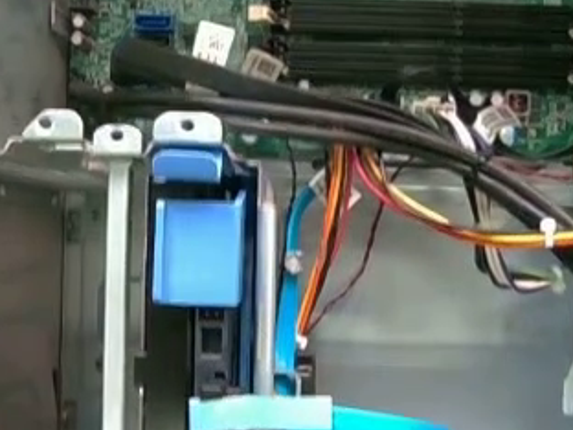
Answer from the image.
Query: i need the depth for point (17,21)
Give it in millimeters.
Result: 273 millimeters
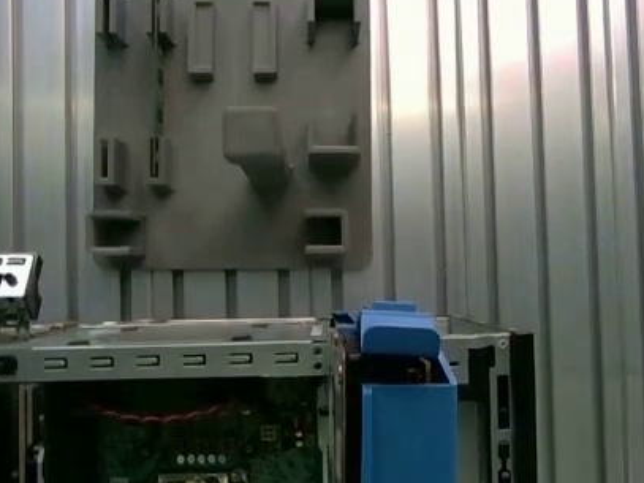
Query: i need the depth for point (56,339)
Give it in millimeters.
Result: 337 millimeters
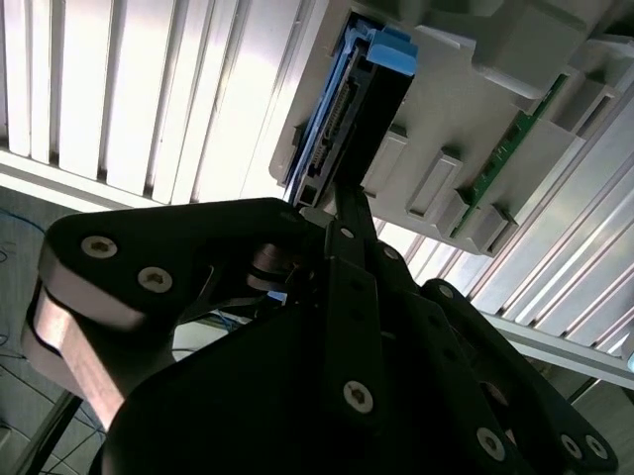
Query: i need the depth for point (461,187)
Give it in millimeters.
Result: 316 millimeters
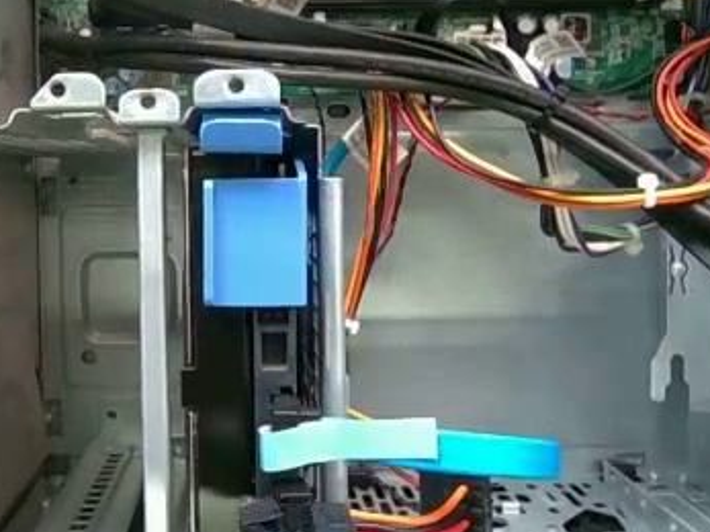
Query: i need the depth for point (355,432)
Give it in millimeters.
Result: 161 millimeters
